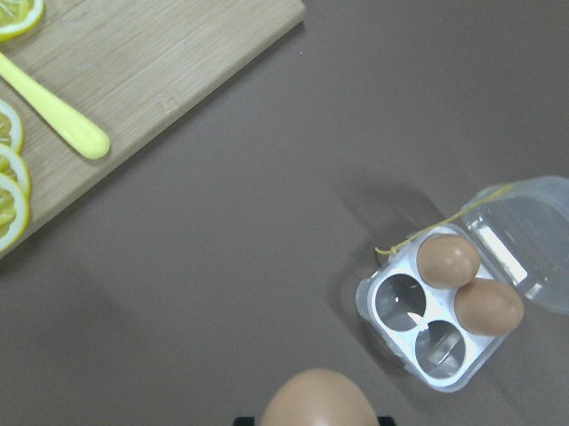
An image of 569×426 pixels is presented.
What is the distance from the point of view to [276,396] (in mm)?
156

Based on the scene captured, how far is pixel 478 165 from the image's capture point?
37.8cm

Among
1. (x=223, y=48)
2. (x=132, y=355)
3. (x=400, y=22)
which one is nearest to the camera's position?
(x=132, y=355)

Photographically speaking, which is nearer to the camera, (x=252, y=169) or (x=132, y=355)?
(x=132, y=355)

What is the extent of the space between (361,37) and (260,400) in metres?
0.32

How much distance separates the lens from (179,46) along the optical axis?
32.2 centimetres

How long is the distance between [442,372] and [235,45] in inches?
11.92

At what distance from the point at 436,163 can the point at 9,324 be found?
1.184 feet

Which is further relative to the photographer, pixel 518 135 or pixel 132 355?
pixel 518 135

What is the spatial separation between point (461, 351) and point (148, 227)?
258 millimetres

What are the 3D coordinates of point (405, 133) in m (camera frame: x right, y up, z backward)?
(0.108, 0.073, -0.369)

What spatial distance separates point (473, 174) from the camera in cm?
37.6

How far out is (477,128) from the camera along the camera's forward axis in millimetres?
383

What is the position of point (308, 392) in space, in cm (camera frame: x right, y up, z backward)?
(0.9, -6.4, -14.8)

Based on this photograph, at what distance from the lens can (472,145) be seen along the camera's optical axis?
0.38 m

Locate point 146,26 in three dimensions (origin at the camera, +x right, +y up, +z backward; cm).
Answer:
(-10.7, 14.7, -31.9)

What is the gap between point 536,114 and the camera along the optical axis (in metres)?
0.40

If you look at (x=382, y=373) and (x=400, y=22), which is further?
(x=400, y=22)

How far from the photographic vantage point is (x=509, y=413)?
0.35 m

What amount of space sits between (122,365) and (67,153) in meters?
0.16

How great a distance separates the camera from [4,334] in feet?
0.94

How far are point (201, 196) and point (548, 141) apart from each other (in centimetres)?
33.2

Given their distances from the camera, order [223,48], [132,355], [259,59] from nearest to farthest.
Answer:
1. [132,355]
2. [223,48]
3. [259,59]
